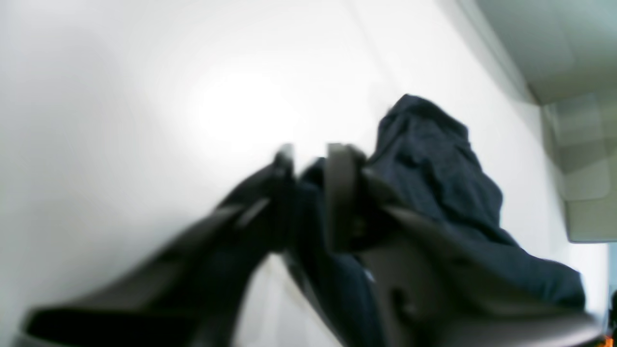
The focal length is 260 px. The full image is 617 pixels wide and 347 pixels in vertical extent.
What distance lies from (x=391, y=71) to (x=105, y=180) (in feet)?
0.928

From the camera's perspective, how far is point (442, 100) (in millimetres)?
351

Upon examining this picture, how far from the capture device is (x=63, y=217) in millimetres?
126

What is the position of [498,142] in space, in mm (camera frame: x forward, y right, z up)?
(436, 309, 56)

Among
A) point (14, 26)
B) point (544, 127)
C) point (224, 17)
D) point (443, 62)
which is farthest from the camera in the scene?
point (544, 127)

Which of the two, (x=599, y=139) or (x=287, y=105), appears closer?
(x=287, y=105)

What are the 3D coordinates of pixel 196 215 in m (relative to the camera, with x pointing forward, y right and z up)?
(0.159, -0.071, -0.024)

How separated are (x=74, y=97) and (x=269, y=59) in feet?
0.417

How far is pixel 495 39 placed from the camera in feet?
1.726

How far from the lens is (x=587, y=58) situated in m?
0.525

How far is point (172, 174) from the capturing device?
0.156 metres

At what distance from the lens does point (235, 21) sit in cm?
19.7

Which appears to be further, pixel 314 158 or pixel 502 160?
pixel 502 160

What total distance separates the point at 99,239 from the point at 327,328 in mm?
147

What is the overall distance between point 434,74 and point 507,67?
0.312 metres

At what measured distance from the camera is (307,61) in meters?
0.230

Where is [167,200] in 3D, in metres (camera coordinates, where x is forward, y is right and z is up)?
(0.152, -0.085, -0.014)

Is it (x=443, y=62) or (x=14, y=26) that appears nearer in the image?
(x=14, y=26)

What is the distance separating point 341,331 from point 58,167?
19.0cm

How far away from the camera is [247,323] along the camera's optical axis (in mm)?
164

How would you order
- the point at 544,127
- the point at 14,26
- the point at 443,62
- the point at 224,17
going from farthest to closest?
the point at 544,127 → the point at 443,62 → the point at 224,17 → the point at 14,26

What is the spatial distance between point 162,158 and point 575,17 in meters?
0.719

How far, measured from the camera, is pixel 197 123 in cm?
16.9
